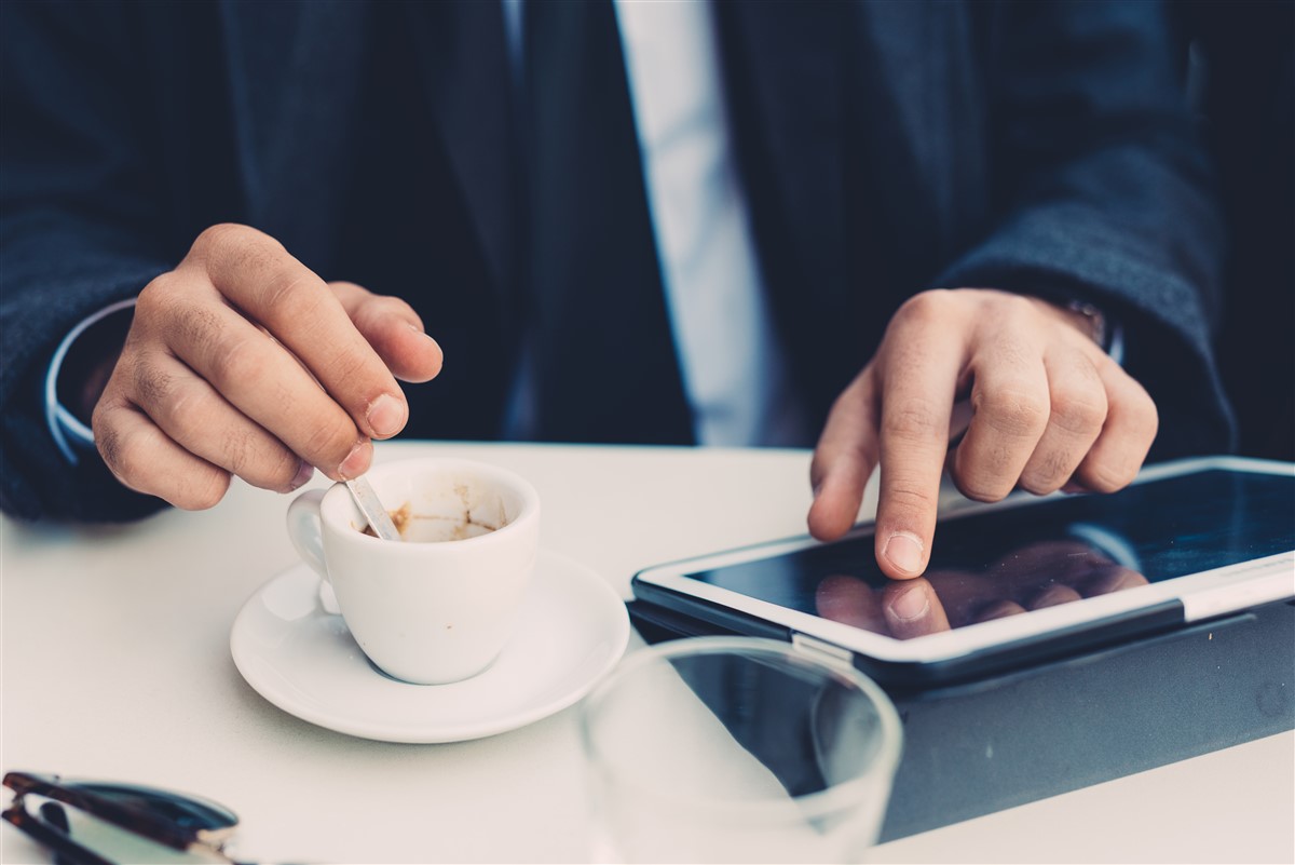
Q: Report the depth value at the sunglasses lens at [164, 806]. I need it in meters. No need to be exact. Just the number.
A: 0.34
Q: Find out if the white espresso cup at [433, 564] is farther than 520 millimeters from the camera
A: No
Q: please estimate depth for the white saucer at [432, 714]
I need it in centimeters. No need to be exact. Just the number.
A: 39
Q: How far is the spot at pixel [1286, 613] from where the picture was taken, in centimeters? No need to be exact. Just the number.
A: 39
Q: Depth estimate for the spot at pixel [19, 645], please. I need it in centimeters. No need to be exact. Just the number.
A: 44
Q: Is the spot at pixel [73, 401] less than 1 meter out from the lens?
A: Yes
